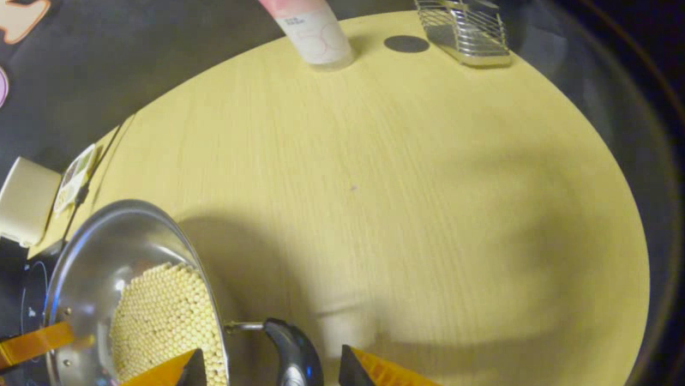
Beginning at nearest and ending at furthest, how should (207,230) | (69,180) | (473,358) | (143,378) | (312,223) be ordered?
(143,378), (473,358), (312,223), (207,230), (69,180)

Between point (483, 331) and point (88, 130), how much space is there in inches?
28.85

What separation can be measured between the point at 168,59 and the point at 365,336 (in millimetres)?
507

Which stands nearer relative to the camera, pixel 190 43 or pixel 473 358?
pixel 473 358

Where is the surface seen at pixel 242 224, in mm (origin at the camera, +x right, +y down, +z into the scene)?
(-82, 28, 215)

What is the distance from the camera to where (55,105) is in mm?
296

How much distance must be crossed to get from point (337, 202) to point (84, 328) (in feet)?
1.031

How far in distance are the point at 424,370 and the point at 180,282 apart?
0.210 meters

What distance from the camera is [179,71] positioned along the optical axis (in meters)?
0.378

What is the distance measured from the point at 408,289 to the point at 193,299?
0.558 feet

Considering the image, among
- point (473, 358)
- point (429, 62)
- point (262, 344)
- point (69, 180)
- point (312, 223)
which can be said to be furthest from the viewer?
point (69, 180)

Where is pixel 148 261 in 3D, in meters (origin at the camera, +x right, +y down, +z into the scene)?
(-0.185, 0.070, 0.208)

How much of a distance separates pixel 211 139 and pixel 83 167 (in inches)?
14.81

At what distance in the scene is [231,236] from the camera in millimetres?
212

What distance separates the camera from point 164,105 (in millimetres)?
389

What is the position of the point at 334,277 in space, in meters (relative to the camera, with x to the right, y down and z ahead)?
(-0.004, 0.063, 0.174)

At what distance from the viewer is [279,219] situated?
8.20 inches

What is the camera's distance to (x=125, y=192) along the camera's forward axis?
301 millimetres

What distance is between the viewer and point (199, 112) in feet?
1.078

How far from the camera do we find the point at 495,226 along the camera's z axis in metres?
0.165

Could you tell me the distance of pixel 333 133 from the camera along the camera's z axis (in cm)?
23.9

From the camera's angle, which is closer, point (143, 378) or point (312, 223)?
point (143, 378)

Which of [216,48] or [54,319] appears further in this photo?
[216,48]
